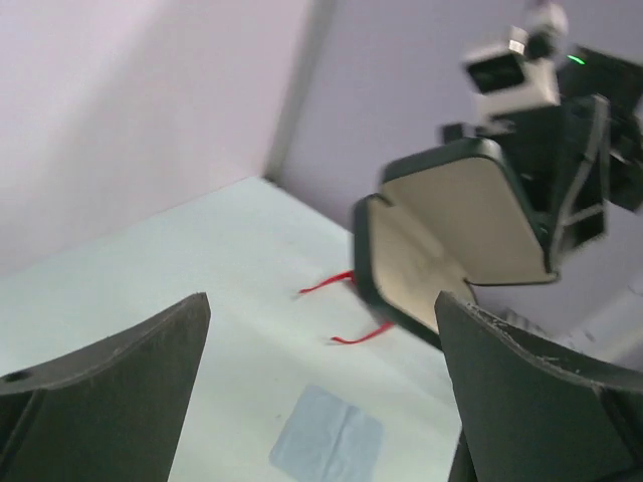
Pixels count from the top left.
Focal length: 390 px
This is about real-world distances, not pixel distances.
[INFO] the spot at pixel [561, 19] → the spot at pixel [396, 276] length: 24.2 cm
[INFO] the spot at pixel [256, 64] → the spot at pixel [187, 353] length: 83.2 cm
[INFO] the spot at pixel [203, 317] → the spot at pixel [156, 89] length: 62.3 cm
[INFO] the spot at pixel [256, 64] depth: 83.7 cm
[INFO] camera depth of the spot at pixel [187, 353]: 12.5 cm
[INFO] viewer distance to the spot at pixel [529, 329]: 92.0 cm
